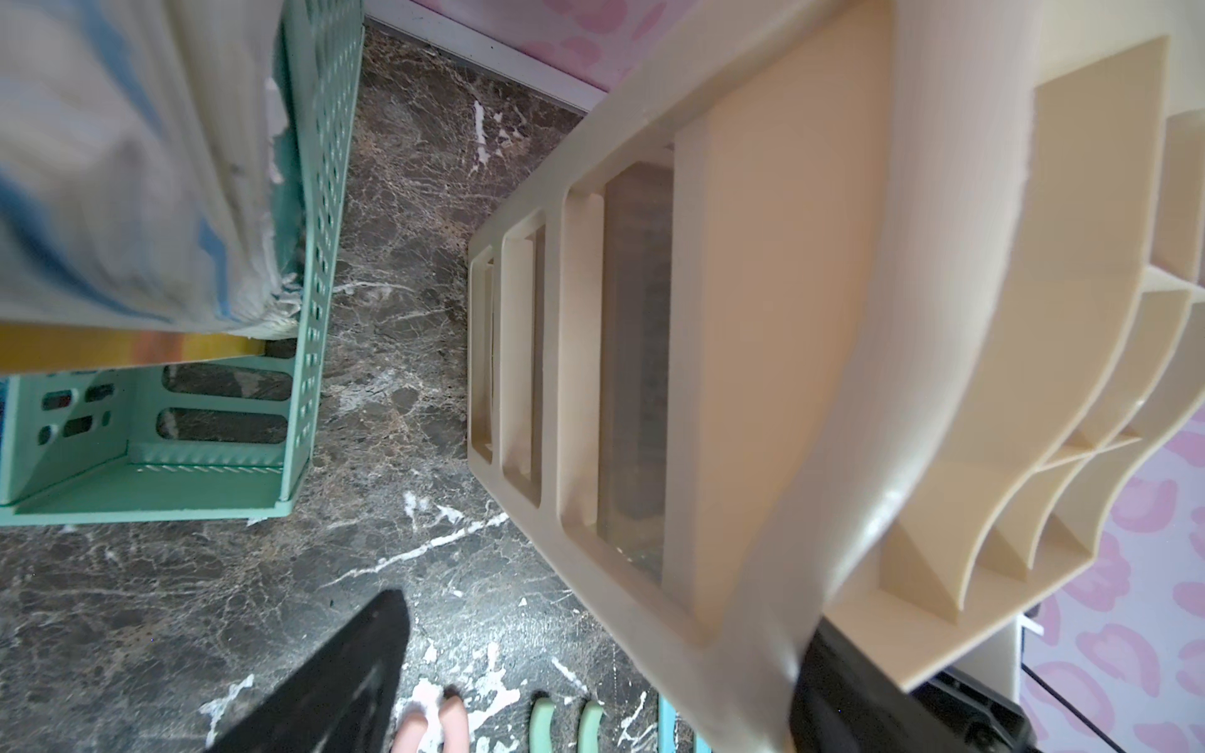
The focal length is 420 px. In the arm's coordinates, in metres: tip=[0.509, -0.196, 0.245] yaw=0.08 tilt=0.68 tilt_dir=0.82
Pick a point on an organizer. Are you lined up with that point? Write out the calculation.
Organizer: at (94, 464)
Spot straight below the gripper: (418, 445)
Gap right in the picture ≈ -0.144 m
Gap up in the picture ≈ 0.012 m (measured in the arm's xy plane; from this camera angle, the point appears below the landing spot)
Picture right, in the arm's axes = (cos(yaw), sin(yaw)) = (cos(0.08), sin(0.08)) = (0.997, 0.080)
Picture up, in the arm's axes = (-sin(yaw), cos(yaw)) = (-0.080, 0.997)
Move = gap right × picture right + gap up × picture up = -0.144 × (0.997, 0.080) + 0.012 × (-0.080, 0.997) = (-0.145, 0.000) m
Goal = tip + move = (0.509, -0.196) + (-0.145, 0.000) = (0.364, -0.196) m
Distance to move = √((-0.145)² + 0.000²) = 0.145 m
Lined up (within 0.02 m)? 0.145 ≥ 0.02, so no
